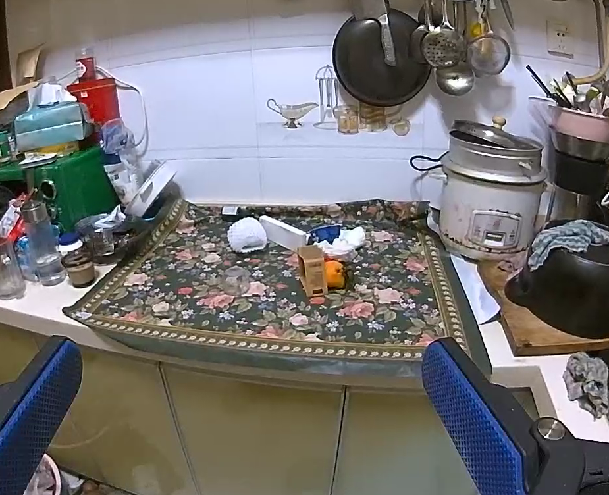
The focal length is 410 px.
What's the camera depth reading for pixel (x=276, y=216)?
111.2 cm from the camera.

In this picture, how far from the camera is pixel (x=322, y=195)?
Maybe 109.2 cm.

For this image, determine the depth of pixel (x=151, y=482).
I'd estimate 93.6 cm.

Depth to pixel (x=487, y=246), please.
Somewhere near 81.2 cm.

